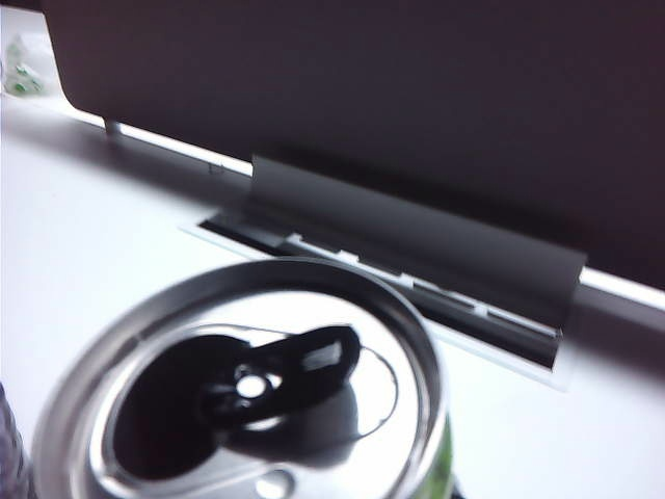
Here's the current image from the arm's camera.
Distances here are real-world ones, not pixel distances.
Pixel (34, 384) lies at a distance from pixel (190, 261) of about 17 centimetres.
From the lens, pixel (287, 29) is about 48 centimetres away.
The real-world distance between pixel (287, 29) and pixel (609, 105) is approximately 31 centimetres.
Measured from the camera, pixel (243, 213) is 53 centimetres away.
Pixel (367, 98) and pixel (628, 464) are 36 centimetres apart.
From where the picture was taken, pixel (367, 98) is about 46 centimetres away.
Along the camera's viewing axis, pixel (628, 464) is 29 centimetres out.
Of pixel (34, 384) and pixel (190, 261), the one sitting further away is pixel (190, 261).
